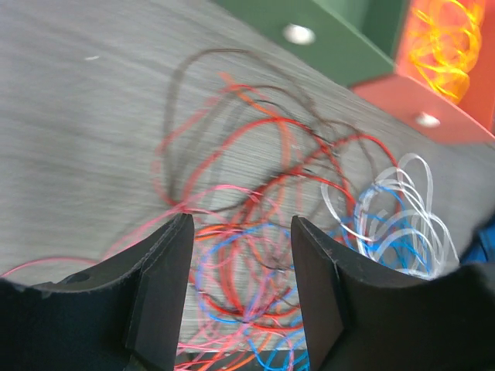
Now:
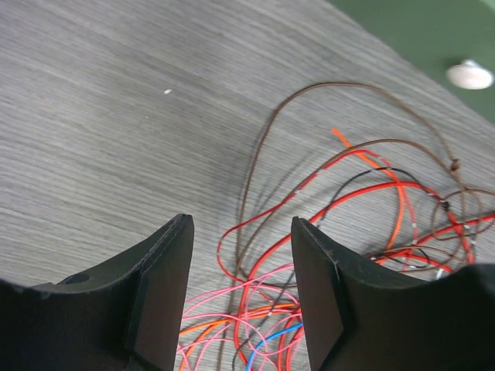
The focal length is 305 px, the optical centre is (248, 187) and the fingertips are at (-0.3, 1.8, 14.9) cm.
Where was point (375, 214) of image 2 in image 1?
[267, 145]
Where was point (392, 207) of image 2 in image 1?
[277, 139]
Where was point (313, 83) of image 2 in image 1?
[201, 51]
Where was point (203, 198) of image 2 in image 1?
[133, 142]
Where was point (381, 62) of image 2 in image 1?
[245, 36]
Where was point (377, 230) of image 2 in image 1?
[272, 158]
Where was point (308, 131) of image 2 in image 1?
[205, 85]
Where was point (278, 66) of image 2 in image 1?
[173, 39]
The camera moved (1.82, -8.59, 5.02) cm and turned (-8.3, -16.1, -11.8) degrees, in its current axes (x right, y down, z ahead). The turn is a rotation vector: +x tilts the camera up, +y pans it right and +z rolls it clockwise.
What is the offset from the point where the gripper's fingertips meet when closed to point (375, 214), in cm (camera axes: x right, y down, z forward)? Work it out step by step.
Match in image 1: (267, 145)
Lens distortion: small
Corrected for the turn = (267, 145) rotated by (8.3, 16.1, 11.8) degrees = (373, 109)
Disparity in y = 109 - 214 = -105 px
Pixels from centre = 109 - 187 = -78 px
Depth = (focal length · move down - pixels from centre · move ahead) / disparity = (305 · (-8.59) - (-78) · 5.02) / (-105) = (-2619.95 - (-391.56)) / (-105) = -2228.39 / (-105) = 21.2 cm
Right of the camera = (x - centre x) · depth / focal length = (375 - 248) · 21.2 / 305 = 8.8 cm
Down from the camera = (y - centre y) · depth / focal length = (214 - 187) · 21.2 / 305 = 1.9 cm
From the fingertips = (right, down, depth) - fingertips = (8.8, 1.9, 21.2) - (-0.3, 1.8, 14.9) = (9.1, 0.1, 6.3) cm
If I closed now, would that point be between the fingertips? no
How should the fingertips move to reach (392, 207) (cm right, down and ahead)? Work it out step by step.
Match in image 1: (277, 139)
Lens distortion: small
Corrected for the turn = (277, 139) rotated by (8.3, 16.1, 11.8) degrees = (386, 104)
Disparity in y = 104 - 207 = -103 px
Pixels from centre = 104 - 187 = -83 px
Depth = (focal length · move down - pixels from centre · move ahead) / disparity = (305 · (-8.59) - (-83) · 5.02) / (-103) = (-2619.95 - (-416.66)) / (-103) = -2203.29 / (-103) = 21.4 cm
Right of the camera = (x - centre x) · depth / focal length = (392 - 248) · 21.4 / 305 = 10.1 cm
Down from the camera = (y - centre y) · depth / focal length = (207 - 187) · 21.4 / 305 = 1.4 cm
From the fingertips = (right, down, depth) - fingertips = (10.1, 1.4, 21.4) - (-0.3, 1.8, 14.9) = (10.4, -0.4, 6.5) cm
If I closed now, would that point be between the fingertips? no
